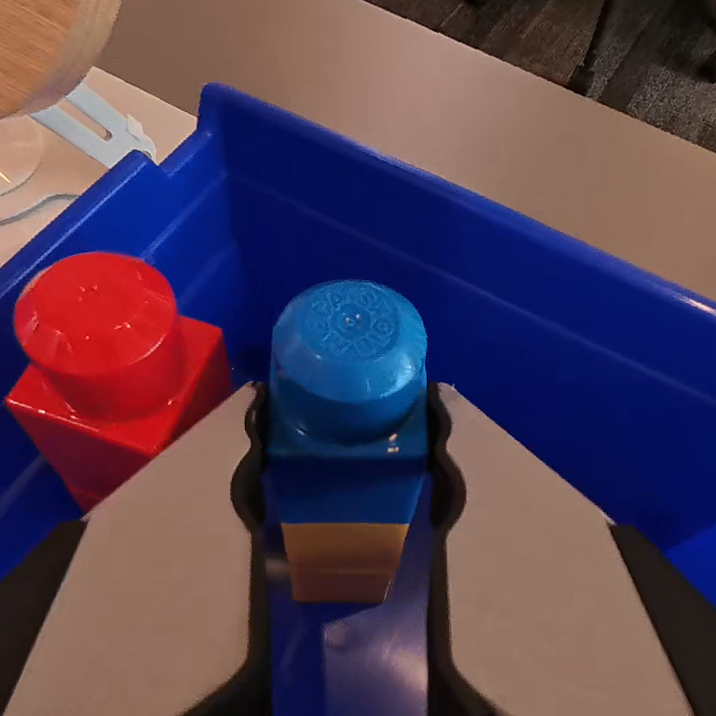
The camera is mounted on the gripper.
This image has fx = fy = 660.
Question: Which sits further from the lens, the spot at pixel [702, 671] or the spot at pixel [472, 489]?
Answer: spot at pixel [472, 489]

Question: Relative to the camera, is the spot at pixel [654, 216] farther off than the spot at pixel [694, 362]?
Answer: yes

Question: How far off is the spot at pixel [668, 232] from the spot at pixel [472, 489]? (in m) Just the number.
Answer: 0.286

Question: Tell which is farther away: the spot at pixel [668, 232] or the spot at pixel [600, 654].
Answer: spot at pixel [668, 232]

Question: the camera and the spot at pixel [658, 700] more than 0.03 meters apart?
Answer: yes

